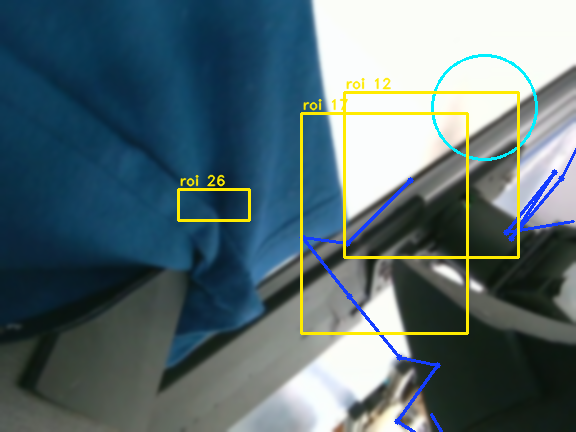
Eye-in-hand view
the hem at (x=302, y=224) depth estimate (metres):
0.167
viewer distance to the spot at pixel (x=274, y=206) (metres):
0.153
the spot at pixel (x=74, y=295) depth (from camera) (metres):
0.113
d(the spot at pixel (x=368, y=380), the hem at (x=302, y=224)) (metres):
0.482
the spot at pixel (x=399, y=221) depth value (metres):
0.252
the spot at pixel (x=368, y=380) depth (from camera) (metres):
0.561
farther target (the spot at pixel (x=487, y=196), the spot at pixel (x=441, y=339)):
spot at pixel (x=487, y=196)
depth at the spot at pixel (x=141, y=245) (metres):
0.116
